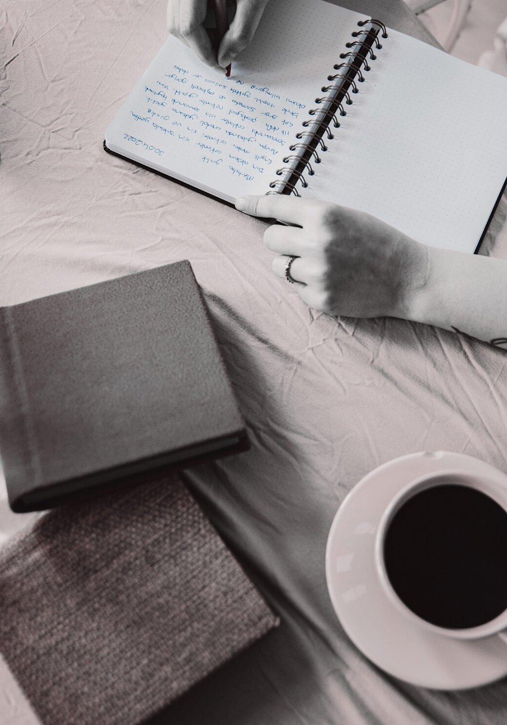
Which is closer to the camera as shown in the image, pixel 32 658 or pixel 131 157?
pixel 32 658

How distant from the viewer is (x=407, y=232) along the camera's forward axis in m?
0.59

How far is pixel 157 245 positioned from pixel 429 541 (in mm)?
378

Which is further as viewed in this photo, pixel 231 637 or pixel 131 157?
pixel 131 157

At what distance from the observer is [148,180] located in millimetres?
617

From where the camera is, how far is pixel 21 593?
45 centimetres

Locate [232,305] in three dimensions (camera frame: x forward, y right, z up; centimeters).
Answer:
(58, -2, 6)

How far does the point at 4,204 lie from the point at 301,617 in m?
0.50

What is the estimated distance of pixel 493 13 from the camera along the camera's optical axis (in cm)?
147

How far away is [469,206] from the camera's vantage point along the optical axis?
595mm

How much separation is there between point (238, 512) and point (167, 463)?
87 mm

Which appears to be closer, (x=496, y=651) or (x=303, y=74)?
(x=496, y=651)

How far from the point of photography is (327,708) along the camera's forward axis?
468mm

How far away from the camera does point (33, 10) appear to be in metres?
0.68

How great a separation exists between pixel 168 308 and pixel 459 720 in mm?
411

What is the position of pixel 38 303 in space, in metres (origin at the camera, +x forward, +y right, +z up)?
(0.51, -0.19, 0.05)

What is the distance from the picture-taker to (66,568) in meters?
0.45

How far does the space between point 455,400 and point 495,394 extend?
4 centimetres

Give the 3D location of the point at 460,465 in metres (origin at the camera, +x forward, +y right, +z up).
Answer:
(0.49, 0.18, -0.09)

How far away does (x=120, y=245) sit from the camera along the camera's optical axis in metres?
0.60

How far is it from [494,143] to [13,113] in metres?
0.52
